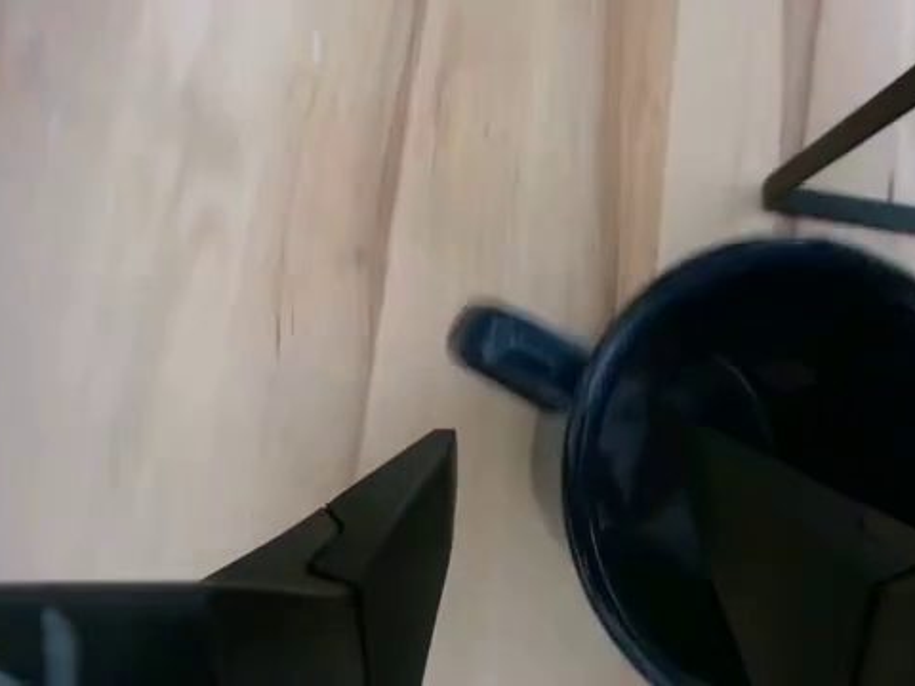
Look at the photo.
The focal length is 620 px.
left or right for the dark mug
right
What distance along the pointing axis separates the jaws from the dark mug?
~68 millimeters
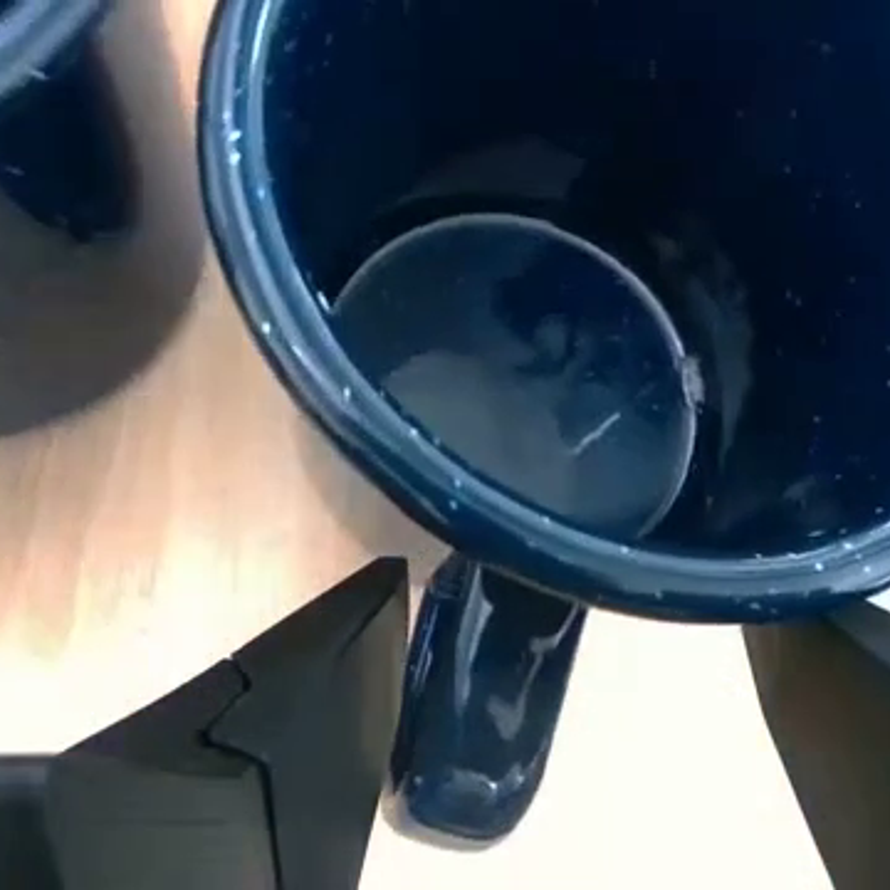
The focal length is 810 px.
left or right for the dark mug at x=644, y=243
right
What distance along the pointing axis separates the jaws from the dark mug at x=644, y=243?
~57 millimeters
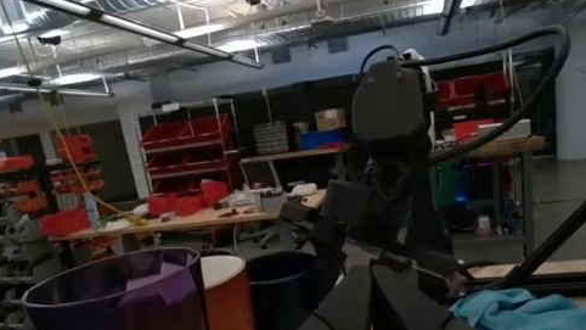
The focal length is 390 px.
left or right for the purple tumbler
left
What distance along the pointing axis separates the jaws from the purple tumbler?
~67 millimeters
